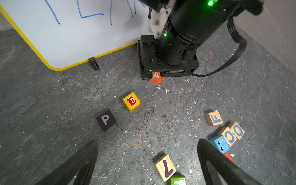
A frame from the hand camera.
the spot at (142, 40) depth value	182 mm
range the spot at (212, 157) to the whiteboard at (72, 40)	283 mm
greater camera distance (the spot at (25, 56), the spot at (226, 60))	The spot at (226, 60)
